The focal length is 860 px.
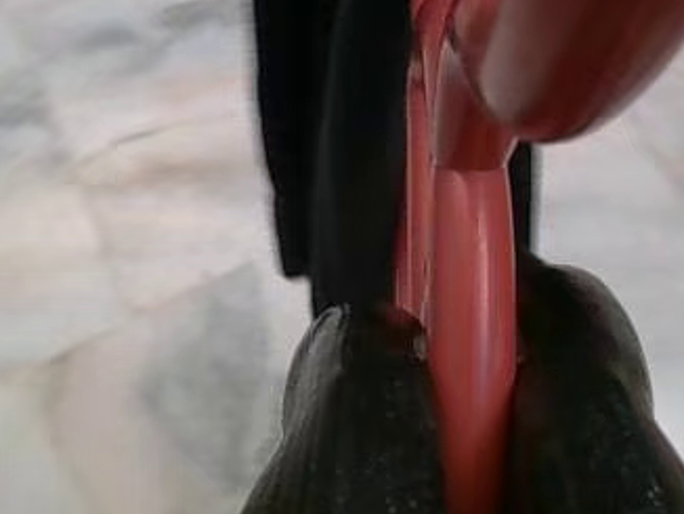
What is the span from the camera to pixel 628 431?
0.061 m

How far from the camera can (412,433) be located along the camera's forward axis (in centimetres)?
6.4

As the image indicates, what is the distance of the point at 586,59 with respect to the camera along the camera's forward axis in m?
0.062

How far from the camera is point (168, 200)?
933 mm

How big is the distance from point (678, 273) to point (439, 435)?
0.868 metres

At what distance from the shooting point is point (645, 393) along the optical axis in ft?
0.221

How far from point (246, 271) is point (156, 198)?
135 mm

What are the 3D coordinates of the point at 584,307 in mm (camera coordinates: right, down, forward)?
(22, 5, 76)

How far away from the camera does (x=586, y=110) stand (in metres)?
0.067

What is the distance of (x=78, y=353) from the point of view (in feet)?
2.871

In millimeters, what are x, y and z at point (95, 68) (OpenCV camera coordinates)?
(-283, -218, 1005)

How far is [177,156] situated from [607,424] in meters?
0.921

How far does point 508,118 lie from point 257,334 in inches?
32.00

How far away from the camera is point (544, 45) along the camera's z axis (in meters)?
0.064

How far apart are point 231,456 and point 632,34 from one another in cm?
80.5

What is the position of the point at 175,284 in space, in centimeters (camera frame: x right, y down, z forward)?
(-17.2, 2.9, 89.5)

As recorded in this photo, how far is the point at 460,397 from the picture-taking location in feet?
0.233
